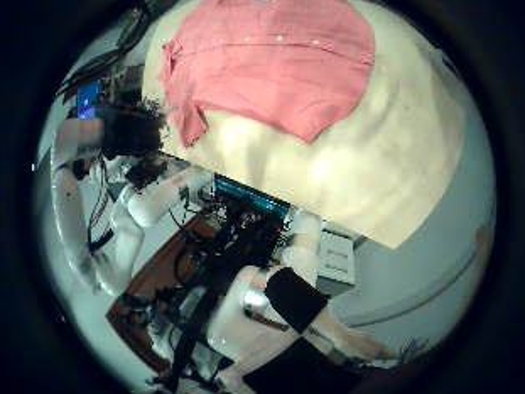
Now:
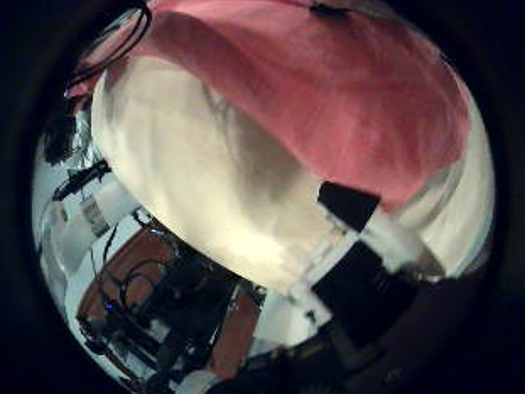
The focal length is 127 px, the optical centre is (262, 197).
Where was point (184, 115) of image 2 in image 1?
[256, 127]
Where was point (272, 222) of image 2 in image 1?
[287, 155]
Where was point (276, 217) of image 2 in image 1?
[287, 153]
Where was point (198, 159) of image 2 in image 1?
[261, 140]
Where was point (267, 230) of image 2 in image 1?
[286, 159]
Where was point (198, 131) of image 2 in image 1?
[261, 131]
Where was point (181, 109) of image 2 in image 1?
[254, 125]
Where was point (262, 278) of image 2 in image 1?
[288, 192]
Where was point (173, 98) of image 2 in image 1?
[250, 121]
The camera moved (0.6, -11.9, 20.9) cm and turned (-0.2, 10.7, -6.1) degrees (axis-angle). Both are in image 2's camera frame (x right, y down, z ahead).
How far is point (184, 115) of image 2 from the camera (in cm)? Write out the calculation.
Match in image 1: (256, 127)
Lens distortion: too large to triangulate
Depth by eye ≈ 7.2 cm
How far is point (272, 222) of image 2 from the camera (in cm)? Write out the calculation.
Match in image 1: (287, 155)
Lens distortion: small
With the camera's turn undone = (287, 155) rotated by (0.2, -10.7, 6.1) degrees = (267, 157)
Parallax in y = 157 − 222 = -65 px
Pixels from centre = 157 − 197 = -40 px
Depth = (focal length × move down − pixels from centre × move ahead) ÷ parallax = (127 × (-11.9) − (-40) × 20.9) ÷ (-65) = (-1511.3 − (-836)) ÷ (-65) = -675.3 ÷ (-65) = 10.4 cm
